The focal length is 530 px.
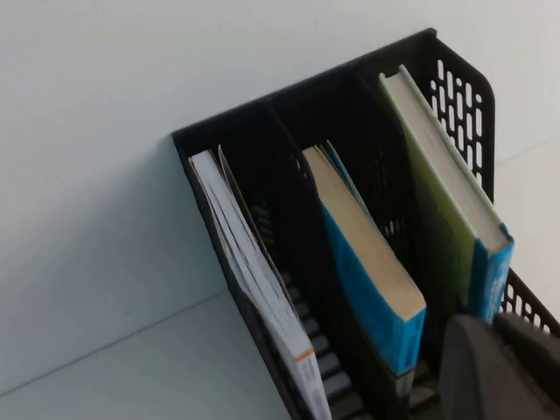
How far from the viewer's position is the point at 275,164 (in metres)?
0.463

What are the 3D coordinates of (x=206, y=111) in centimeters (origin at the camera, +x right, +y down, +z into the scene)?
(-5.7, -8.5, 42.5)

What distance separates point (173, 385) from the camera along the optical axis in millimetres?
617

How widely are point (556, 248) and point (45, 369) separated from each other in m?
0.632

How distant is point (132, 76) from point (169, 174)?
4.31 inches

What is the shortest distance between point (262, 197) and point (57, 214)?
188 millimetres

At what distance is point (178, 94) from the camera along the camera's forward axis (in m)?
0.404

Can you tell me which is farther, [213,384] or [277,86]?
[213,384]

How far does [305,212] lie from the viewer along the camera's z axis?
0.441 metres

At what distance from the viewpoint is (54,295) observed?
1.725 feet

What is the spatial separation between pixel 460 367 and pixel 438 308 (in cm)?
43.9

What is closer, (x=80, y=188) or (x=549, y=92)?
(x=80, y=188)

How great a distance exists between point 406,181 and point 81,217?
281 millimetres

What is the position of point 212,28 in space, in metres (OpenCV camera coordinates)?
(-0.045, -0.133, 0.375)

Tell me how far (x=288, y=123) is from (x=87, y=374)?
1.309ft

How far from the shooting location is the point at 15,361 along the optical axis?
0.579 m

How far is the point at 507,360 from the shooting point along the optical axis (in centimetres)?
8.9

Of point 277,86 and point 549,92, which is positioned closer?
point 277,86

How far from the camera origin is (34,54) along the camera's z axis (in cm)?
34.2

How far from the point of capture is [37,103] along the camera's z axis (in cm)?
36.7

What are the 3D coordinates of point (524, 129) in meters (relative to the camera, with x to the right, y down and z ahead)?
(0.321, -0.114, 0.691)
